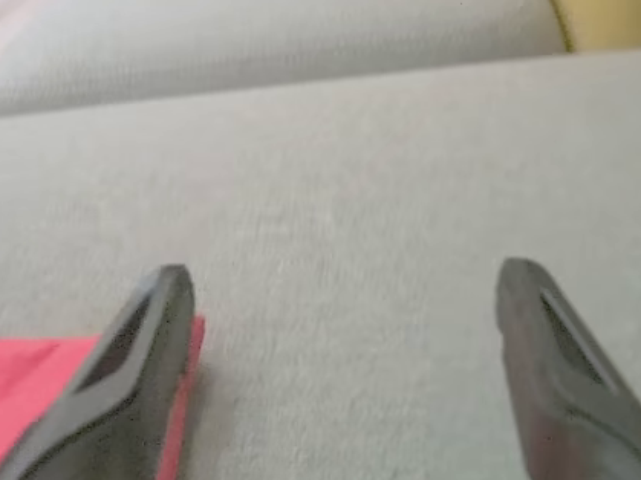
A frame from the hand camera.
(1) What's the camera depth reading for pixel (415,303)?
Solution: About 29 cm.
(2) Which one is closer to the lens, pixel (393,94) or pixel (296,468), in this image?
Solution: Pixel (296,468).
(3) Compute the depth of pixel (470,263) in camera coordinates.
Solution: About 30 cm.
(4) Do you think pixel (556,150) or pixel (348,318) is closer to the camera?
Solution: Pixel (348,318).
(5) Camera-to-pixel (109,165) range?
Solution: About 42 cm.
